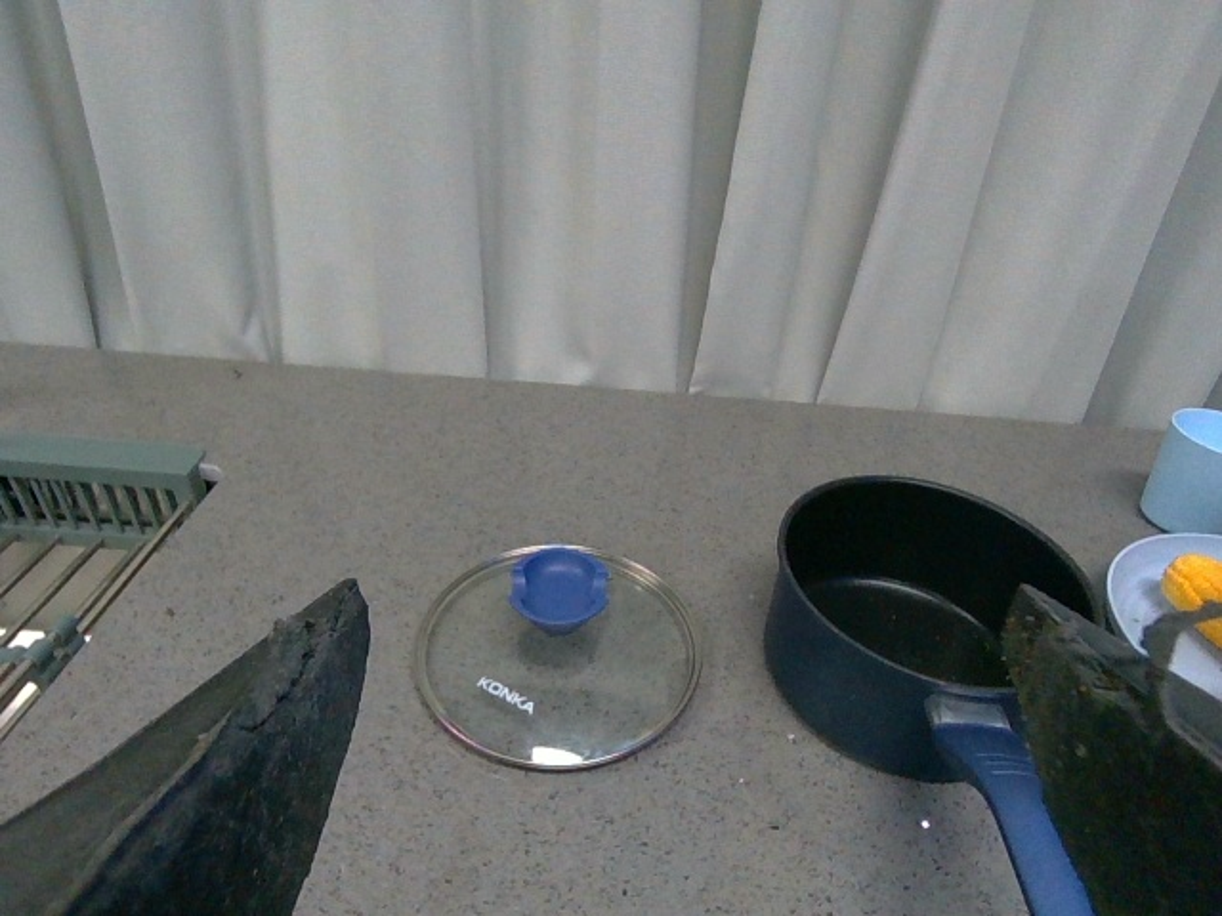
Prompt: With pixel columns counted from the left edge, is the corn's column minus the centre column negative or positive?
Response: Positive.

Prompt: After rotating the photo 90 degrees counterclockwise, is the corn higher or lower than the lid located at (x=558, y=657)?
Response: Higher.

